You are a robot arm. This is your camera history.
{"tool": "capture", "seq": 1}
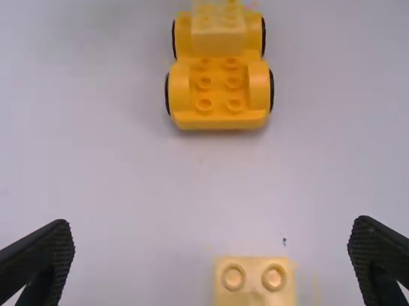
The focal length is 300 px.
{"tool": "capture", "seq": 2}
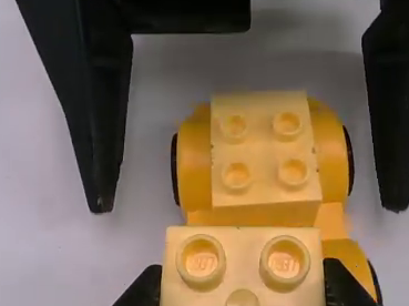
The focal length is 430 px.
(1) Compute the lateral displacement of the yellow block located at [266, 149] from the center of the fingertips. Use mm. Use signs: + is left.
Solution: -7
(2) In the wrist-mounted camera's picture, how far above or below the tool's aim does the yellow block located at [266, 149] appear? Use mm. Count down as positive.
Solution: -10
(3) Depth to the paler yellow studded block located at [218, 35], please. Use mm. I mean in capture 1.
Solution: 171
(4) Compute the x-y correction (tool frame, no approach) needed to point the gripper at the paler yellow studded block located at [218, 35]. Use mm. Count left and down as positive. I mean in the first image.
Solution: (-4, -46)
